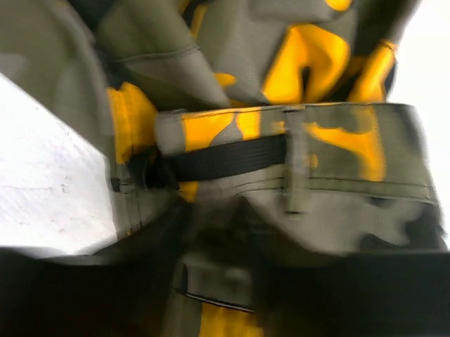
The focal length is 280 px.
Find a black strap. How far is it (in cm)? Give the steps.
Position in the image: (232, 158)
Edges: (172, 170), (286, 149)
Apparent size = √((286 − 172)² + (170 − 149)²) = 116 px
True size ≈ 5.4 cm
Depth = focal length × true size / apparent size = 280 × 5.4 / 116 = 13.0 cm
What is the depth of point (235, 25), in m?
0.13
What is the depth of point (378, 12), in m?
0.14
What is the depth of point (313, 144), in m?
0.12
